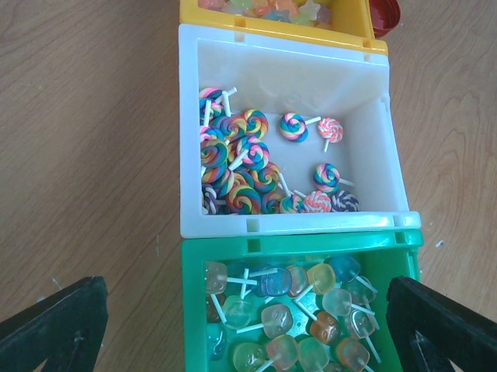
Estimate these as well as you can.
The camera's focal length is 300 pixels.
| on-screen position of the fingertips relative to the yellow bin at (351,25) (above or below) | below |
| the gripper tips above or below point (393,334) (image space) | above |
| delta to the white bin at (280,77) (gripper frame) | 0.02 metres to the right, then 0.05 metres up, then 0.15 metres forward |
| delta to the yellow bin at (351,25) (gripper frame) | 0.09 metres to the right, then 0.09 metres up, then 0.24 metres forward |
